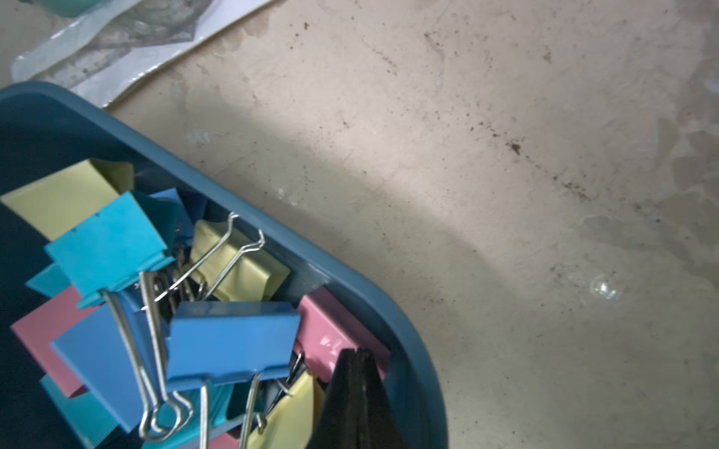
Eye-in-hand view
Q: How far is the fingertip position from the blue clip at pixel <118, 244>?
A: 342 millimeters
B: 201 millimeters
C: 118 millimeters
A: C: 118 millimeters
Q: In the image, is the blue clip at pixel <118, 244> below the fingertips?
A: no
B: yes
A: A: no
